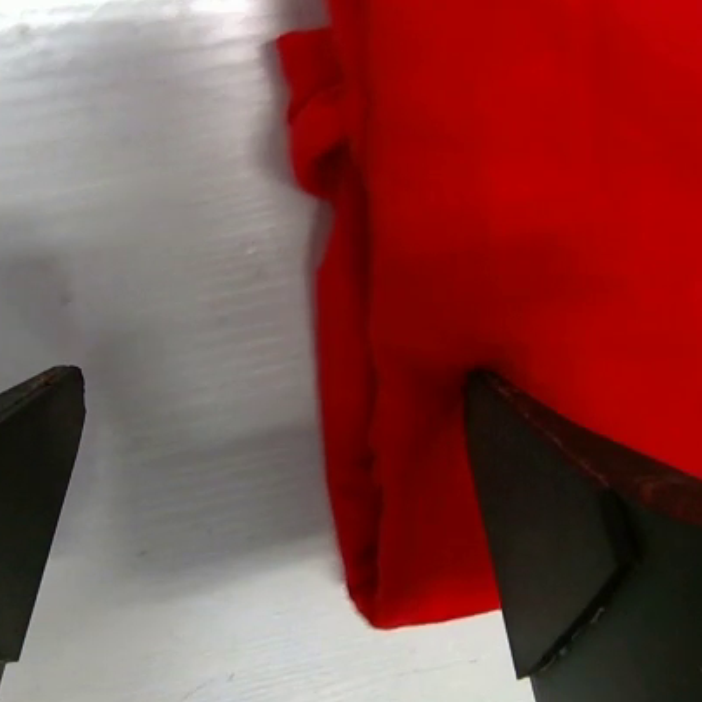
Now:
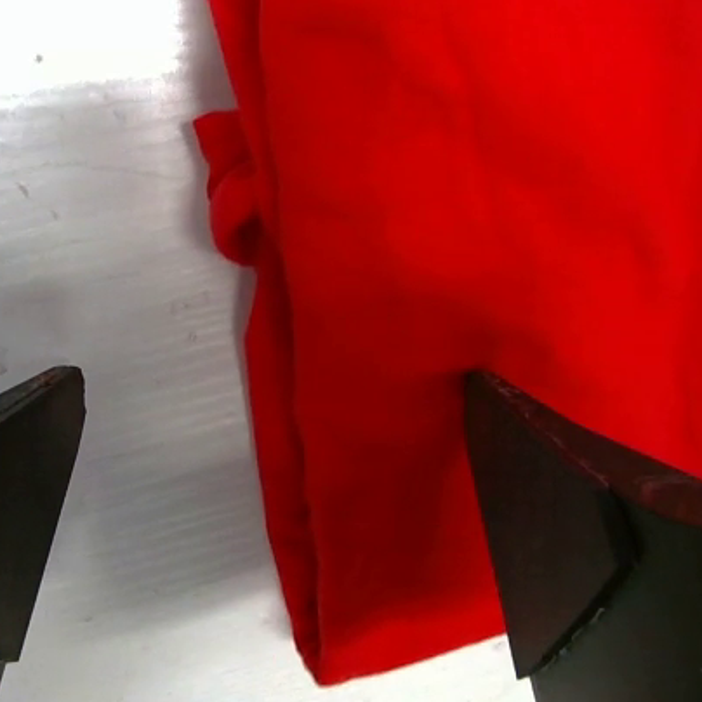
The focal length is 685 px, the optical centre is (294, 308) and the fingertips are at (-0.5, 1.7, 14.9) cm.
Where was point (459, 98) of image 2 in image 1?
[581, 16]
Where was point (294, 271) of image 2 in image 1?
[376, 206]
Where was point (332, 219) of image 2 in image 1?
[421, 151]
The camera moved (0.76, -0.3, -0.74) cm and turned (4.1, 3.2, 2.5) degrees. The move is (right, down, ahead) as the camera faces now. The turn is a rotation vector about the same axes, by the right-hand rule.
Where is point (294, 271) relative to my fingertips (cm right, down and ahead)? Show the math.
In image 1: (376, 206)
Lens distortion: small
With the camera's turn undone = (376, 206) rotated by (-4.1, -3.2, -2.5) degrees = (334, 253)
Disparity in x = 334 - 294 = 40 px
Pixels from centre = 334 - 294 = 40 px
Depth = (focal length * move right - pixels from centre * move ahead) / disparity = (685 * 0.76 - 40 * (-0.74)) / 40 = (520.6 - (-29.6)) / 40 = 550.2 / 40 = 13.8 cm
Right of the camera = (x - centre x) * depth / focal length = (294 - 294) * 13.8 / 685 = 0.0 cm
Down from the camera = (y - centre y) * depth / focal length = (271 - 308) * 13.8 / 685 = -0.7 cm
Offset = (right, down, depth) - fingertips = (0.0, -0.7, 13.8) - (-0.5, 1.7, 14.9) = (0.5, -2.4, -1.1) cm
Between the fingers? no
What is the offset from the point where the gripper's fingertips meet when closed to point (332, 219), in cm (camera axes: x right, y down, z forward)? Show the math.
In image 1: (421, 151)
Lens distortion: small
With the camera's turn undone = (421, 151) rotated by (-4.1, -3.2, -2.5) degrees = (375, 199)
Disparity in x = 375 - 332 = 43 px
Pixels from centre = 375 - 294 = 81 px
Depth = (focal length * move right - pixels from centre * move ahead) / disparity = (685 * 0.76 - 81 * (-0.74)) / 43 = (520.6 - (-59.94)) / 43 = 580.54 / 43 = 13.5 cm
Right of the camera = (x - centre x) * depth / focal length = (332 - 294) * 13.5 / 685 = 0.7 cm
Down from the camera = (y - centre y) * depth / focal length = (219 - 308) * 13.5 / 685 = -1.8 cm
Offset = (right, down, depth) - fingertips = (0.7, -1.8, 13.5) - (-0.5, 1.7, 14.9) = (1.2, -3.5, -1.4) cm
Between the fingers? no
